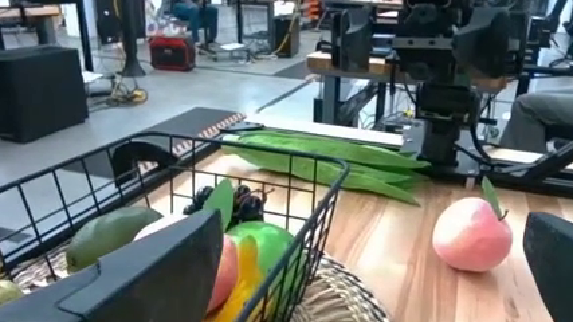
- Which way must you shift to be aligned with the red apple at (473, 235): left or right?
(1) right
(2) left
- 1
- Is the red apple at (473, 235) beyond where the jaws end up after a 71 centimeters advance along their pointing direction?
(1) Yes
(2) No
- 2
